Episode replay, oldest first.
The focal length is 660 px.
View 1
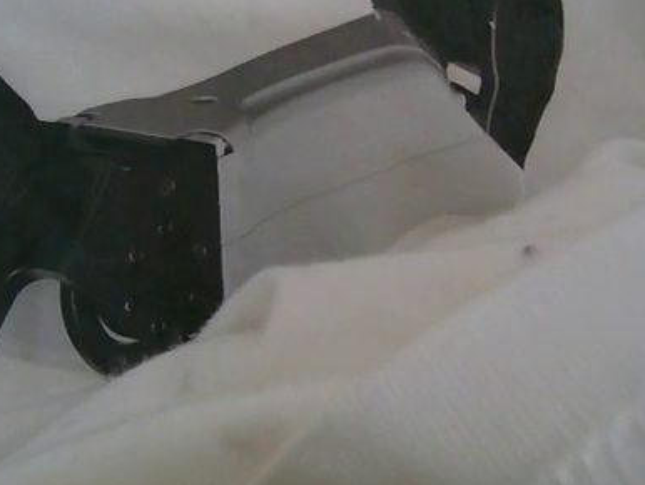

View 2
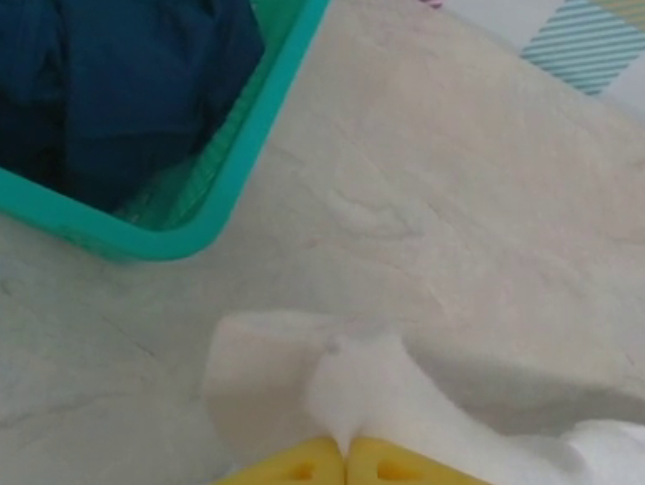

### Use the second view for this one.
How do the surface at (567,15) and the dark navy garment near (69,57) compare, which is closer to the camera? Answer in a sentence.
The surface at (567,15) and the dark navy garment near (69,57) differ in depth, and the closer of them is the dark navy garment near (69,57).

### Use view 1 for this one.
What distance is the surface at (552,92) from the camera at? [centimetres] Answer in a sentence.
The camera is separated from the surface at (552,92) by 14.6 centimetres.

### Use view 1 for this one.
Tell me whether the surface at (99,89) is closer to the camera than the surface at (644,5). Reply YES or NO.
YES

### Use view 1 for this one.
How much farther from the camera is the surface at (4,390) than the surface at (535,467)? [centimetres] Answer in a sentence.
Relative to the camera, the surface at (4,390) is deeper than the surface at (535,467) by 4.0 centimetres.

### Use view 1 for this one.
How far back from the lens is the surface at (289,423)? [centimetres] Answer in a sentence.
The estimated depth of the surface at (289,423) from the camera is 6.3 centimetres.

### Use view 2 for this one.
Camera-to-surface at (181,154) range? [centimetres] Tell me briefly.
The depth of the surface at (181,154) is 39.3 centimetres.

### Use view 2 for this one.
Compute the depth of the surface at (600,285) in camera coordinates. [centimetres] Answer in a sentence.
The camera sees the surface at (600,285) at a depth of 50.9 centimetres.

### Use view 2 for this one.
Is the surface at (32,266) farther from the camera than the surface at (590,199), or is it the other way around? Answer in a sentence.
Out of the surface at (32,266) and the surface at (590,199), the one further from the camera is the surface at (590,199).

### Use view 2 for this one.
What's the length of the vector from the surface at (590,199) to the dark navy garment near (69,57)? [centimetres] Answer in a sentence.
The segment joining the surface at (590,199) and the dark navy garment near (69,57) has a length of 41.7 centimetres.

